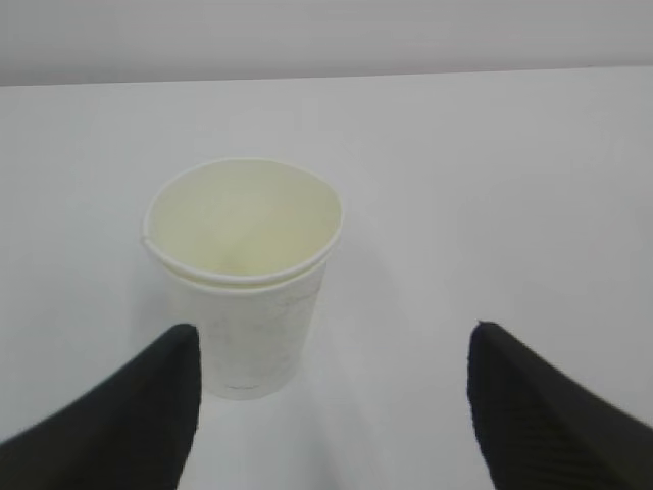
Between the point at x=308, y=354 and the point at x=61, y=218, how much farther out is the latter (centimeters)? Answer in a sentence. The difference in camera distance, the point at x=61, y=218 minus the point at x=308, y=354, is 5.2 centimetres.
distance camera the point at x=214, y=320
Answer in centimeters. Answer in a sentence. Along the camera's viewing axis, the point at x=214, y=320 is 17.6 centimetres out.
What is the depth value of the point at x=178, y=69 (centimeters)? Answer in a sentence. The point at x=178, y=69 lies at roughly 46.9 centimetres from the camera.
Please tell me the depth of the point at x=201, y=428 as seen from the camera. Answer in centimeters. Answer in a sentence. The point at x=201, y=428 appears at a camera distance of 20.6 centimetres.
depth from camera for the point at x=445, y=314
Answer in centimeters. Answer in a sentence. The point at x=445, y=314 appears at a camera distance of 26.7 centimetres.
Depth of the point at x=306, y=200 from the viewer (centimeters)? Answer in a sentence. The point at x=306, y=200 lies at roughly 21.3 centimetres from the camera.
